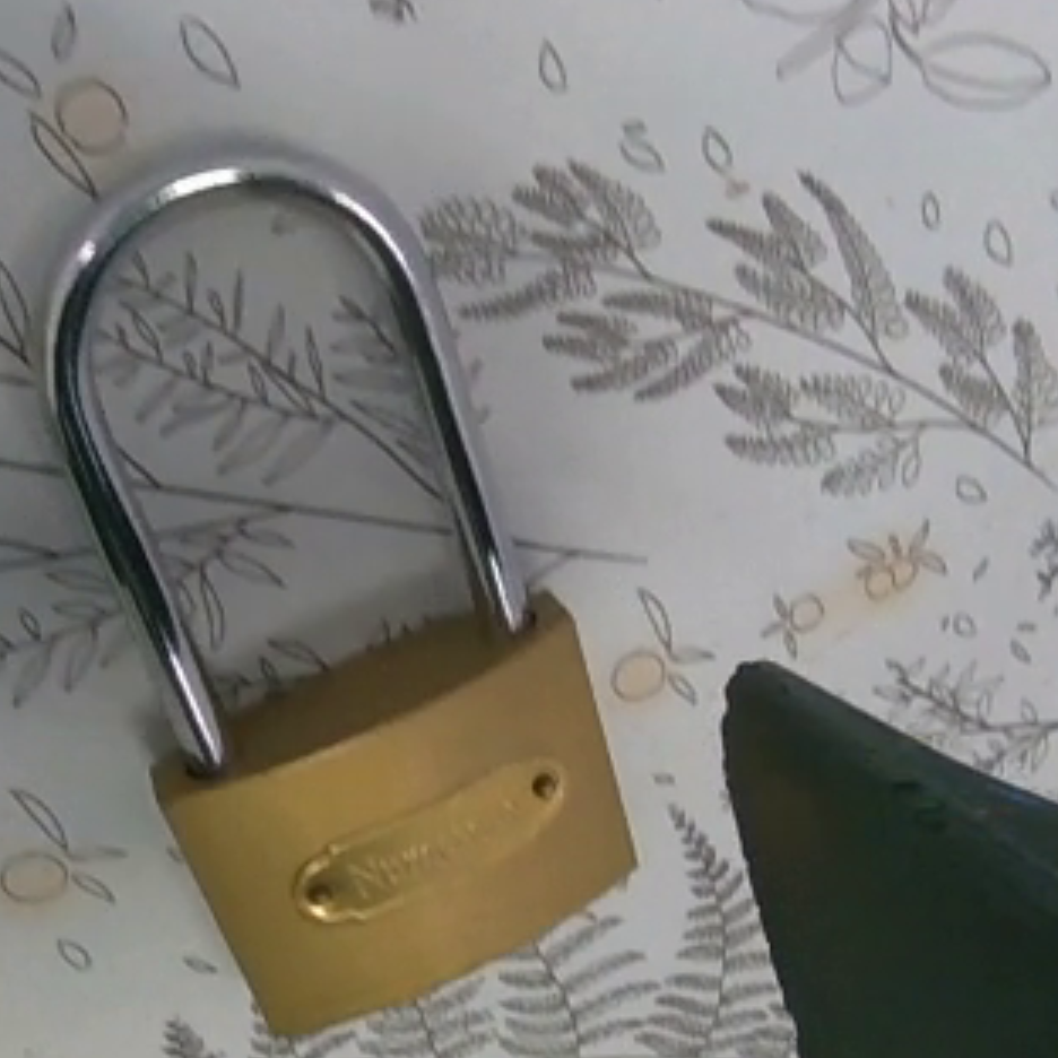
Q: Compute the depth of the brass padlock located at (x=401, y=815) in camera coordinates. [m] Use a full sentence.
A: The camera is separated from the brass padlock located at (x=401, y=815) by 0.167 m.
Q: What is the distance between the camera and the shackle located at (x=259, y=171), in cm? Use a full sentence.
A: The range from the camera to the shackle located at (x=259, y=171) is 14.7 cm.
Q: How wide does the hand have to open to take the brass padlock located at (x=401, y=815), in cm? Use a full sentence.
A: The width across the brass padlock located at (x=401, y=815) works out to 4.7 cm.
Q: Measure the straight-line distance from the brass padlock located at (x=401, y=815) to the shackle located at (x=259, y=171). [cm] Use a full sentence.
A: The direct distance between the brass padlock located at (x=401, y=815) and the shackle located at (x=259, y=171) works out to 8.0 cm.
